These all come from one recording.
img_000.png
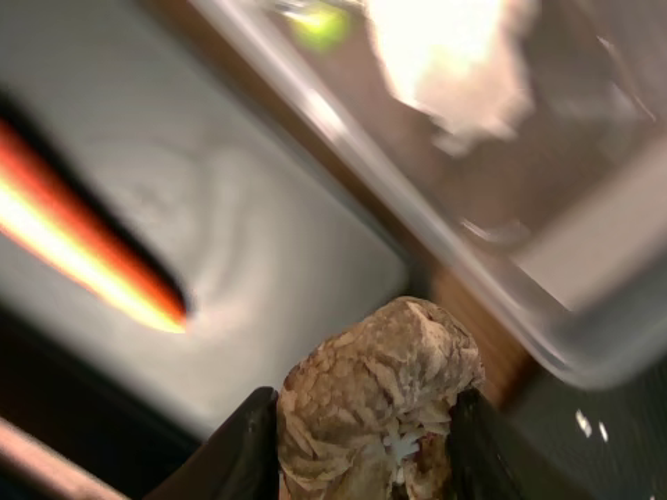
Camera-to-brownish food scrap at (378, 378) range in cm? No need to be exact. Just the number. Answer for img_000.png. 8
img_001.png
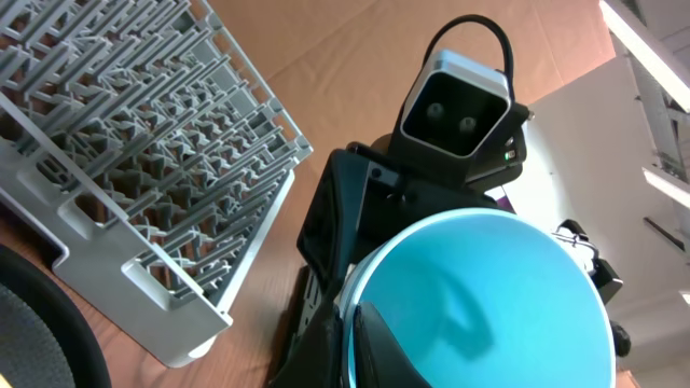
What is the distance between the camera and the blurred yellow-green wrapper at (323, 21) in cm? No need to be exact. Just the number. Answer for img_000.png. 20
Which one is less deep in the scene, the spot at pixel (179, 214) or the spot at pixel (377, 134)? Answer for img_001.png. spot at pixel (179, 214)
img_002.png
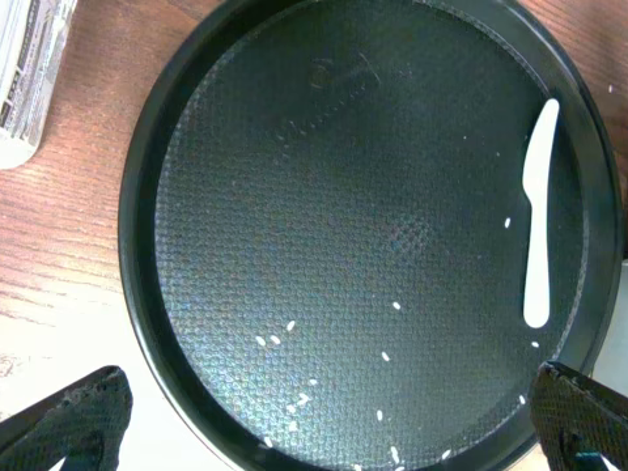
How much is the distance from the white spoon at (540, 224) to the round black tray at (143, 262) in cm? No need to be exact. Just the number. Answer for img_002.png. 28
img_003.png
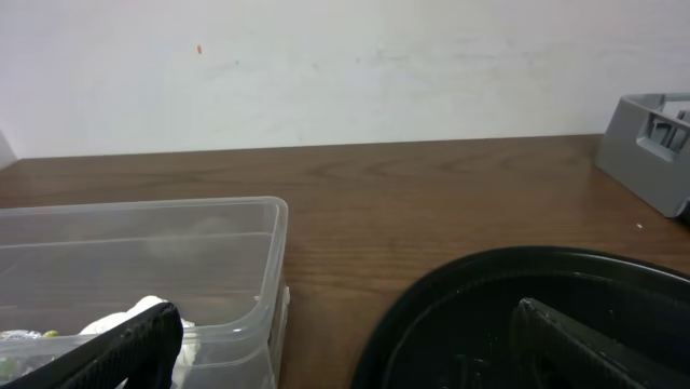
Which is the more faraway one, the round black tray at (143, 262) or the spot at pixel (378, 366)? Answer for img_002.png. spot at pixel (378, 366)
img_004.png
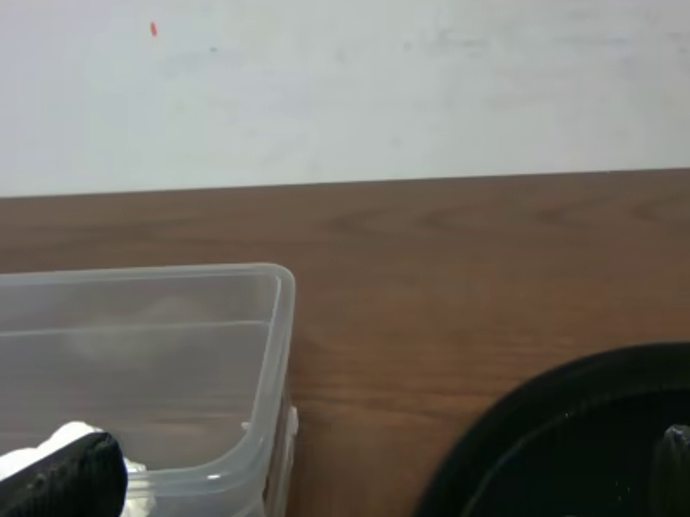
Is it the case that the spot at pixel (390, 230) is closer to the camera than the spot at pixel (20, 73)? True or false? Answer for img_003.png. true
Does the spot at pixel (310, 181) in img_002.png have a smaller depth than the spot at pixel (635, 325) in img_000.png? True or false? false
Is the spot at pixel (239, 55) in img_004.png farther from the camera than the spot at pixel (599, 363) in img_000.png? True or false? true
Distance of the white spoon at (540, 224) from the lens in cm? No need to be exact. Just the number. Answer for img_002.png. 32
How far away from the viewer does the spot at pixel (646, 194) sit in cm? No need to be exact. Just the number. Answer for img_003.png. 43
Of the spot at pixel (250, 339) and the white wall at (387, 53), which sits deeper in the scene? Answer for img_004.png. white wall at (387, 53)
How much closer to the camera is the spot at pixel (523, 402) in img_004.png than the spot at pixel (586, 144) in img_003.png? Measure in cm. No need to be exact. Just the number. 30
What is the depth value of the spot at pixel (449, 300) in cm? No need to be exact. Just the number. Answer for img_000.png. 24
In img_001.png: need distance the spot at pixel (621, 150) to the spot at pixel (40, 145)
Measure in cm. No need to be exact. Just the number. 472
